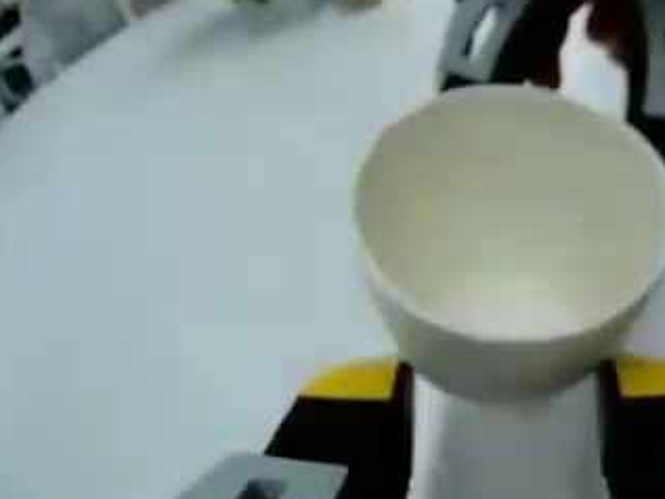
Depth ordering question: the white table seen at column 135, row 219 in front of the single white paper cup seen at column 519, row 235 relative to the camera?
no
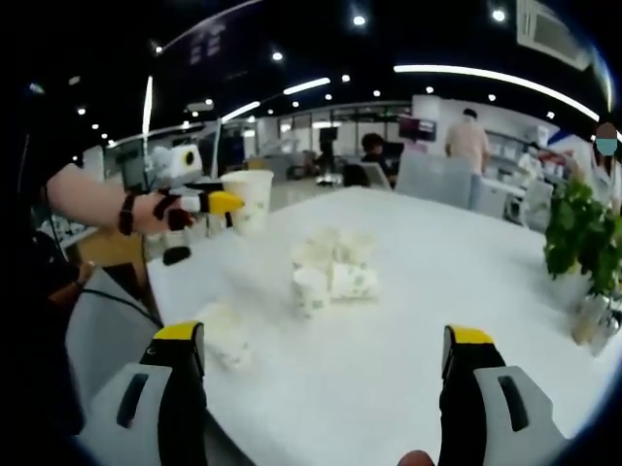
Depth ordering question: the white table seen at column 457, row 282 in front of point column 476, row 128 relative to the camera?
yes
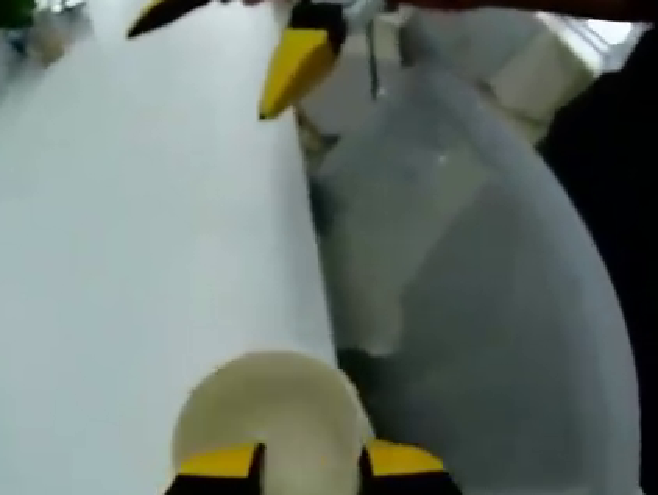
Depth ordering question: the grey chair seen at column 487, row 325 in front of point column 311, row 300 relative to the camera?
yes
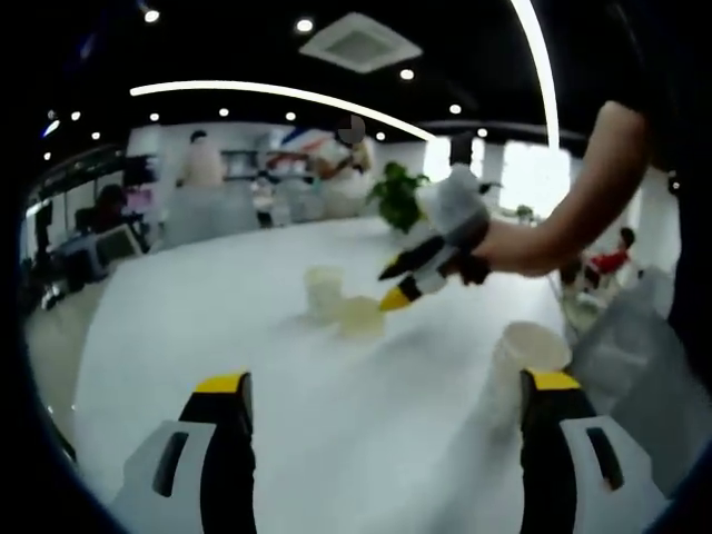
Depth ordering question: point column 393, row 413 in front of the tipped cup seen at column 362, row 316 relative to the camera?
yes
